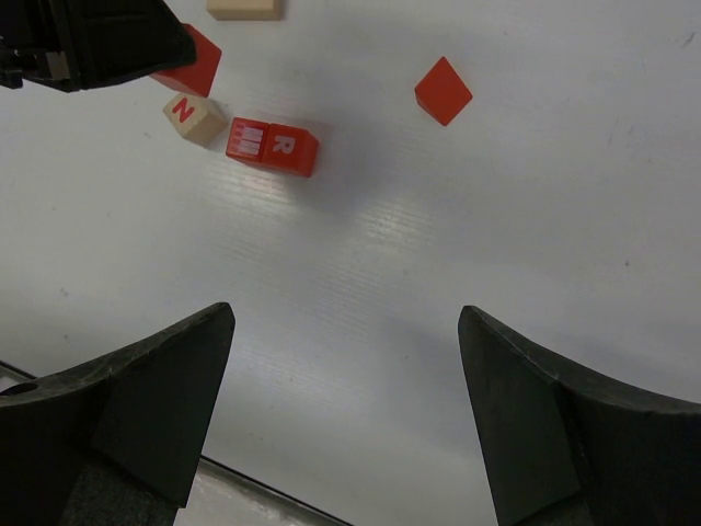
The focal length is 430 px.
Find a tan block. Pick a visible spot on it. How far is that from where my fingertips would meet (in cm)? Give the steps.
Where the fingertips would meet: pixel (343, 315), depth ≈ 14.9 cm
Tan block: pixel (193, 115), depth ≈ 32.4 cm
Forward = object depth − fingertip depth = 32.4 − 14.9 = 17.5 cm
Right of the fingertips ≈ -12.1 cm
Down from the fingertips ≈ -12.8 cm
Total distance = √(forward² + right² + down²) = √(17.5² + (-12.1)² + (-12.8)²) = 24.8 cm
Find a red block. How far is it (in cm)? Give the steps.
Pixel: (193, 79)
Edges: (176, 90), (208, 40)
Span in pixels = √((208 − 176)² + (90 − 40)²) = 59 px
True span ≈ 3.3 cm
Distance from the camera = focal length × true span ÷ span in pixels = 430 × 3.3 ÷ 59 = 24.1 cm
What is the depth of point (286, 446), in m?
0.34
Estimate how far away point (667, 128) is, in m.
0.28
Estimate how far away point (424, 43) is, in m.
0.32
